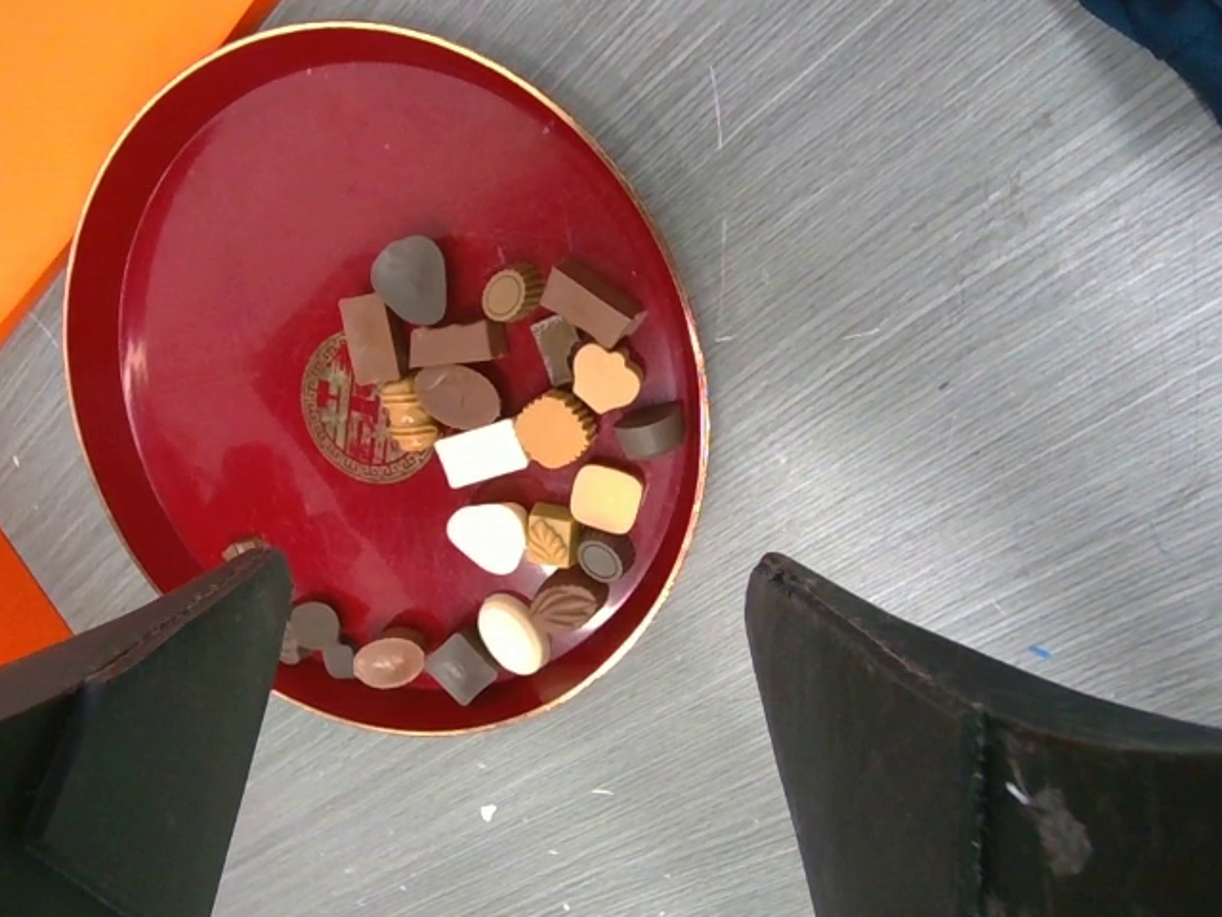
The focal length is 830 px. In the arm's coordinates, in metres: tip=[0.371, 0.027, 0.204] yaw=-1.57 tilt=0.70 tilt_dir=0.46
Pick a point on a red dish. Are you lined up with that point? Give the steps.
Red dish: pixel (342, 138)
Going straight down, the gripper lands at: (681, 404)
Offset right in the picture ≈ -0.143 m
Offset up in the picture ≈ 0.101 m
Picture right, in the arm's axes = (cos(yaw), sin(yaw)) = (cos(-1.57), sin(-1.57)) = (0.001, -1.000)
Picture up, in the arm's axes = (-sin(yaw), cos(yaw)) = (1.000, 0.001)
Move = offset right × picture right + offset up × picture up = -0.143 × (0.001, -1.000) + 0.101 × (1.000, 0.001) = (0.101, 0.143) m
Target = tip + move = (0.371, 0.027) + (0.101, 0.143) = (0.472, 0.170) m
Length of the move = √(0.101² + 0.143²) = 0.175 m
Lined up (within 0.02 m)? 0.175 ≥ 0.02, so no
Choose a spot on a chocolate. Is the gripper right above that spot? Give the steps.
Chocolate: pixel (377, 344)
Going straight down, the gripper lands at: (681, 404)
Offset right in the picture ≈ -0.123 m
Offset up in the picture ≈ 0.019 m
Picture right, in the arm's axes = (cos(yaw), sin(yaw)) = (cos(-1.57), sin(-1.57)) = (0.001, -1.000)
Picture up, in the arm's axes = (-sin(yaw), cos(yaw)) = (1.000, 0.001)
Move = offset right × picture right + offset up × picture up = -0.123 × (0.001, -1.000) + 0.019 × (1.000, 0.001) = (0.019, 0.123) m
Target = tip + move = (0.371, 0.027) + (0.019, 0.123) = (0.390, 0.150) m
Length of the move = √(0.019² + 0.123²) = 0.124 m
Lined up (within 0.02 m)? 0.124 ≥ 0.02, so no
